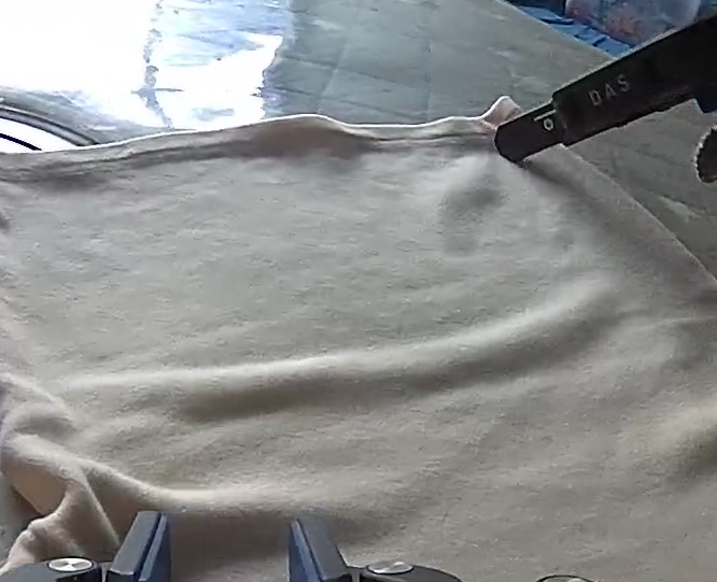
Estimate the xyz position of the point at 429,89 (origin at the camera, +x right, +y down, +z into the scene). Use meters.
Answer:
(0.042, -0.113, 0.442)

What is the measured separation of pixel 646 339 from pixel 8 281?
21.3 centimetres

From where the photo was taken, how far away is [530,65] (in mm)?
543

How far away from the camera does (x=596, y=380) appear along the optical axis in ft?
0.802

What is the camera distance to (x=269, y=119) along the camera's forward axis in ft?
1.108

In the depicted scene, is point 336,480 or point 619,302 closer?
point 336,480

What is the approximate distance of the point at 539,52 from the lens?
22.92 inches

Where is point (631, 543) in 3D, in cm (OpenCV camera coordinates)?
(7.1, 6.2, 18.8)

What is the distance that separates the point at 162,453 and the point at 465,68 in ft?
1.258

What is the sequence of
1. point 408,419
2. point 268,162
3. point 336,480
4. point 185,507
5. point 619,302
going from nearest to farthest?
point 185,507 < point 336,480 < point 408,419 < point 619,302 < point 268,162

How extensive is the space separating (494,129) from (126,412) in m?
0.253

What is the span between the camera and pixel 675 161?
0.455m

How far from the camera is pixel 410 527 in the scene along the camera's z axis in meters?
0.162

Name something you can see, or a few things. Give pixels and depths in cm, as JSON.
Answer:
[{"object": "garment", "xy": [387, 337], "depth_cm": 23.9}]

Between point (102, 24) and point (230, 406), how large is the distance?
333mm

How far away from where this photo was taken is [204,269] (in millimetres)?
251

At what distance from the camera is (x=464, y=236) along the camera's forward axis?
0.301 meters

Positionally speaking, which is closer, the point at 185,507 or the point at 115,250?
the point at 185,507
